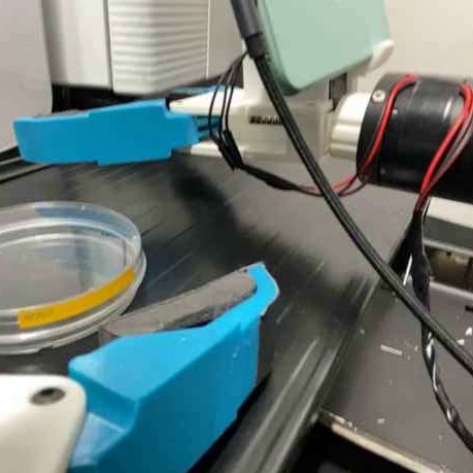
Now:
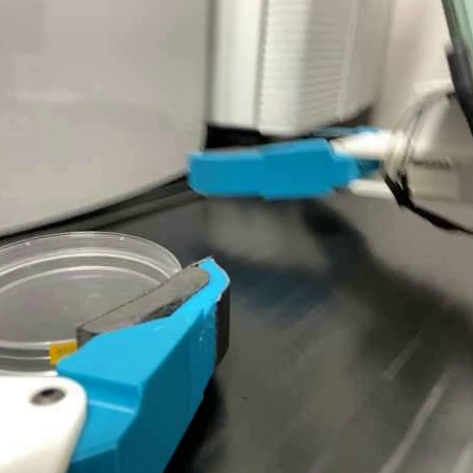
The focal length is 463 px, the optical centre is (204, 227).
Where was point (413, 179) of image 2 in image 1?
[252, 133]
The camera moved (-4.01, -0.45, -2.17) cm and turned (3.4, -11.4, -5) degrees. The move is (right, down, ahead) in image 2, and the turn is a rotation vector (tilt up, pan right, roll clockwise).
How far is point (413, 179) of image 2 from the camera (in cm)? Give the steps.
In image 1: (252, 133)
Lens distortion: small
Without the rotation = (252, 133) rotated by (-3.4, 11.4, 5) degrees = (355, 167)
Disparity in x = 355 - 413 = -58 px
Pixels from centre = 355 - 204 = 151 px
Depth = (focal length · move right - pixels from centre · move ahead) / disparity = (463 · (-4.01) - 151 · (-2.17)) / (-58) = (-1856.63 - (-327.67)) / (-58) = -1528.96 / (-58) = 26.4 cm
